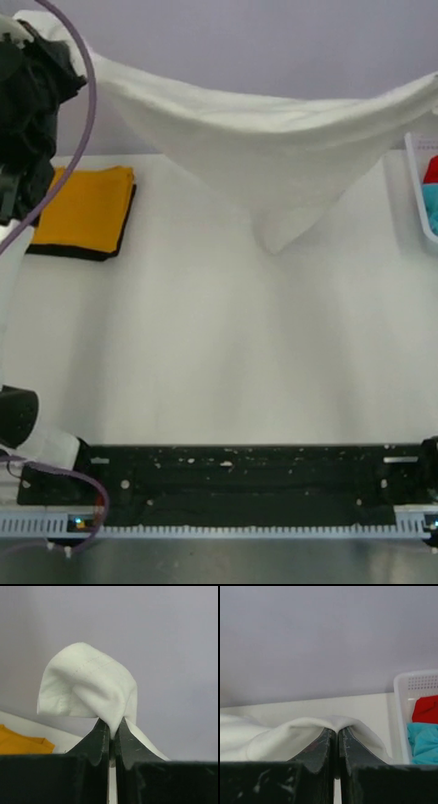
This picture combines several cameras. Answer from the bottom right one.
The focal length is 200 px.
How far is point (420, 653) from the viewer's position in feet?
1.90

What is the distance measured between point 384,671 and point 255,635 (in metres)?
0.41

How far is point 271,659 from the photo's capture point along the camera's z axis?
0.65m

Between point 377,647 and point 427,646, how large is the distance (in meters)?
0.15

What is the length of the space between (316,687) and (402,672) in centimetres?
31.3

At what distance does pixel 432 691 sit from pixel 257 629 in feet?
1.93

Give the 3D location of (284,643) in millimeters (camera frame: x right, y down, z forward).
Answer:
(-129, -152, 590)

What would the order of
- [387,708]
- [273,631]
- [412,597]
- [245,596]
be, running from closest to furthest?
[412,597] < [245,596] < [273,631] < [387,708]

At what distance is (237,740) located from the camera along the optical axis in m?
0.22

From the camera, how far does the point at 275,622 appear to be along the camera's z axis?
0.54 metres

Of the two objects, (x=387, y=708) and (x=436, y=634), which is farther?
(x=387, y=708)

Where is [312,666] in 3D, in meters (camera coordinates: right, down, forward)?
(-0.052, -0.094, 0.658)

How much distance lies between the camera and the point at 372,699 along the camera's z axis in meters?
0.72

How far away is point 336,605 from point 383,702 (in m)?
0.38

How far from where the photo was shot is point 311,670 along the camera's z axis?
2.204 feet

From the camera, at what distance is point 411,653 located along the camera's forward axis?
0.58 meters

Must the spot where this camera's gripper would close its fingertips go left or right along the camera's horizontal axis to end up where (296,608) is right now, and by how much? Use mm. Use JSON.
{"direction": "left", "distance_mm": 88}

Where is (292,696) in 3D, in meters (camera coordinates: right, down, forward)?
(-0.146, 0.005, 0.797)

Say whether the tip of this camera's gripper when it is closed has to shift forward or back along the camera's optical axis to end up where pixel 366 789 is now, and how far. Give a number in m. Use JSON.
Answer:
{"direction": "back", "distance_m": 0.118}

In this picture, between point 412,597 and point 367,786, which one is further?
point 412,597

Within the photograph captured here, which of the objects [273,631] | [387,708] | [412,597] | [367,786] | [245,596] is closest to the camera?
[367,786]

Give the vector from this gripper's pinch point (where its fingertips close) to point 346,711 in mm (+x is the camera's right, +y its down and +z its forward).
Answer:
(56, 38, 569)

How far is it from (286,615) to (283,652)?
12.8 cm

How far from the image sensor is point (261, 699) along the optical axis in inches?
32.70

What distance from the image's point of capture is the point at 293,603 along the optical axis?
19.25 inches

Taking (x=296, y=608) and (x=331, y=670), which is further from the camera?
(x=331, y=670)

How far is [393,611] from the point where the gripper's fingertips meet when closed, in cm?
43.4
